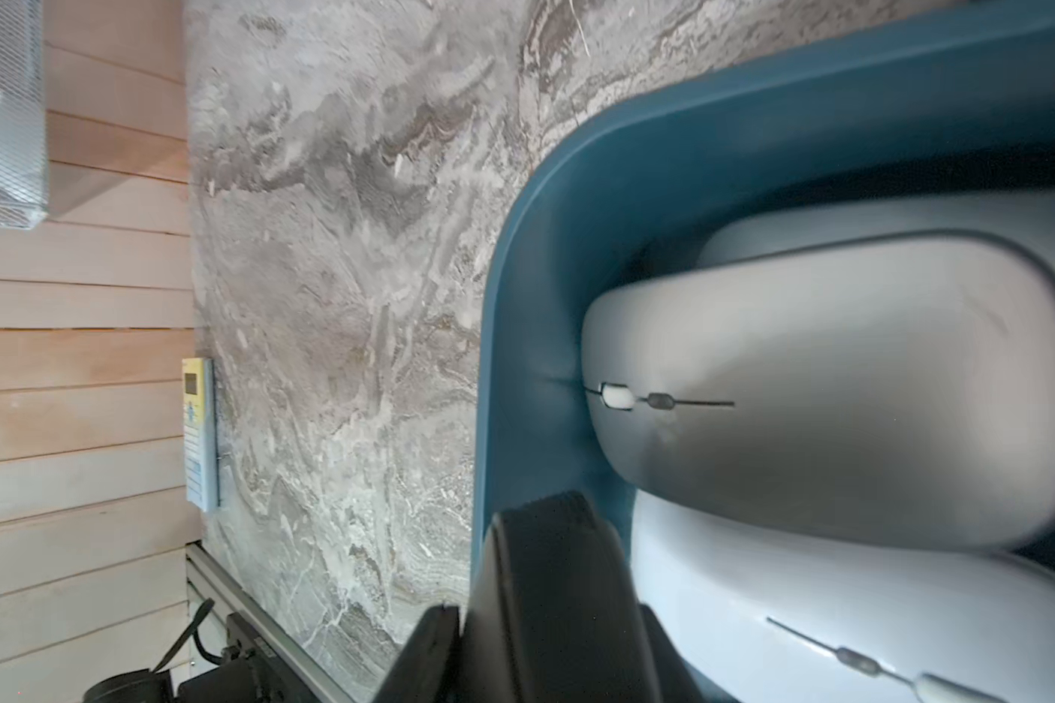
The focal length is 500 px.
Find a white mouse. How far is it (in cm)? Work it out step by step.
Pixel: (853, 392)
Endpoints: (831, 248), (843, 540)
Size in the image = √((843 - 831)² + (540 - 248)²) = 292 px
Real size ≈ 5.4 cm
Depth = focal length · real size / size in the image = 500 · 5.4 / 292 = 9.2 cm
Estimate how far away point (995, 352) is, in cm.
8.4
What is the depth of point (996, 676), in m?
0.10
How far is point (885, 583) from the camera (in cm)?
11.2
